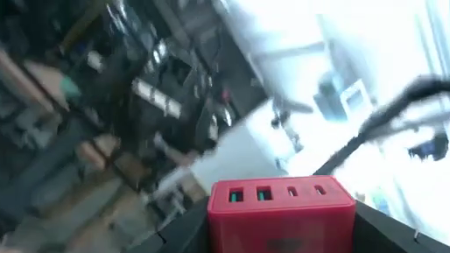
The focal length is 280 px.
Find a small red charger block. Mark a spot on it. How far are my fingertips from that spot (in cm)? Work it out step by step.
Where the fingertips would meet: at (281, 209), depth: about 11.0 cm
Small red charger block: at (281, 219), depth: about 8.3 cm
Ahead = object depth - fingertip depth = 8.3 - 11.0 = -2.7 cm
Right of the fingertips: about -0.2 cm
Down from the fingertips: about -0.2 cm
Total distance = sqrt(ahead^2 + right^2 + down^2) = sqrt((-2.7)^2 + (-0.2)^2 + (-0.2)^2) = 2.7 cm
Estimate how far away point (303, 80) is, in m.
2.815
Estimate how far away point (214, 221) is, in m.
0.081
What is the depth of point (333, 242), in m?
0.085
